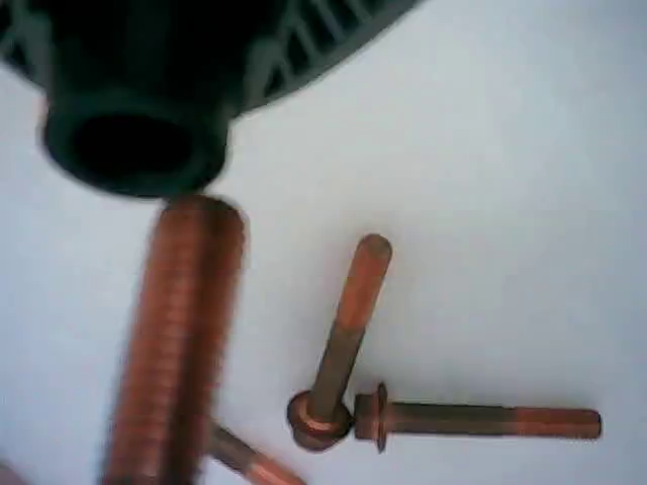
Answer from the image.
1. Taking 30 cm as the threshold, is the spot at pixel x=482, y=456 beyond it from the camera? (Y/N)
N
2. Depth of the spot at pixel x=421, y=468 from the viewer (cm)?
21.3 cm
3. At what distance from the camera does the spot at pixel x=481, y=448 appear (cm)?
21.4 cm
4. Give me the depth of the spot at pixel x=599, y=448. Use cm.
21.3 cm
